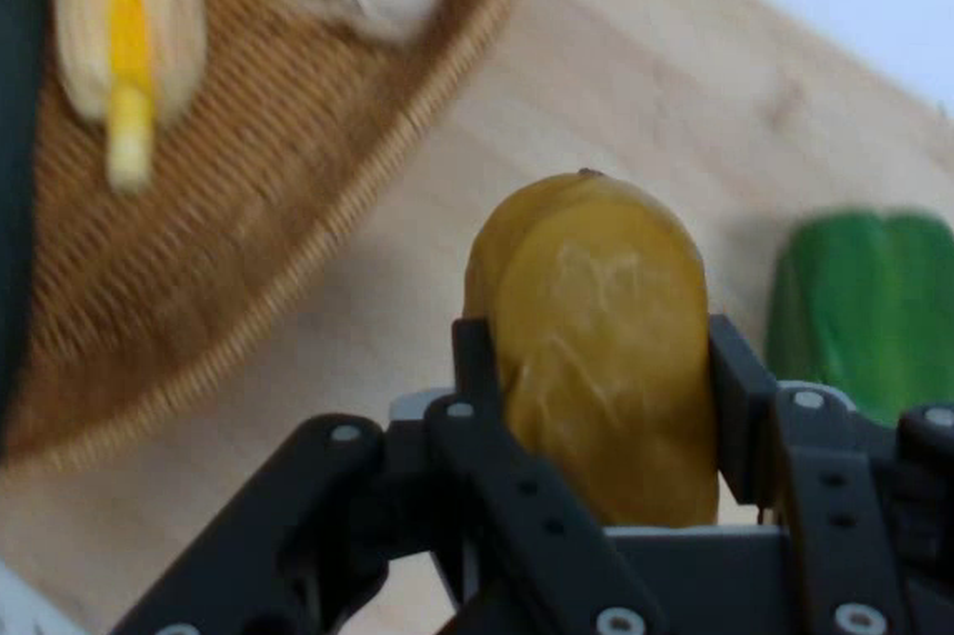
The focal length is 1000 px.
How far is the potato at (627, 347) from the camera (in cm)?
17.5
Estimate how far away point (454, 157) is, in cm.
40.3
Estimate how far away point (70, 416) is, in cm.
34.3
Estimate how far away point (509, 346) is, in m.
0.172
